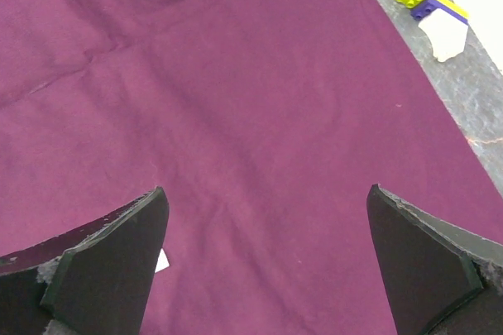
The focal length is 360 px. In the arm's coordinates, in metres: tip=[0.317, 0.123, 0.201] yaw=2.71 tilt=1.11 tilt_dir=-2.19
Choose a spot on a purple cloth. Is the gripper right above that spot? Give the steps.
Purple cloth: at (222, 83)
Spot straight below the gripper: (195, 211)
Gap right in the image ≈ 0.021 m
Gap up in the image ≈ 0.125 m
Image right, in the arm's axes = (cos(yaw), sin(yaw)) = (cos(2.71), sin(2.71)) = (-0.908, 0.418)
Image up, in the arm's axes = (-sin(yaw), cos(yaw)) = (-0.418, -0.908)
Move = gap right × image right + gap up × image up = 0.021 × (-0.908, 0.418) + 0.125 × (-0.418, -0.908) = (-0.071, -0.105) m
New position = tip + move = (0.317, 0.123) + (-0.071, -0.105) = (0.246, 0.018) m
Length of the move = √((-0.071)² + (-0.105)²) = 0.127 m
Lined up (within 0.02 m)? 0.127 ≥ 0.02, so no
